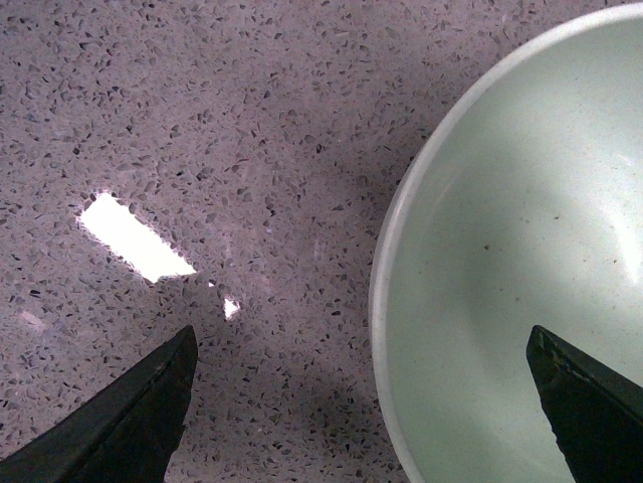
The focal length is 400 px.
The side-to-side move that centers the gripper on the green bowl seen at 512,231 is 5.5 centimeters to the right.
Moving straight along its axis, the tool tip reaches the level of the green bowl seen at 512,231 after 4.1 centimeters.
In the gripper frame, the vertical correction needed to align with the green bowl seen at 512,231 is 0.8 centimeters up.
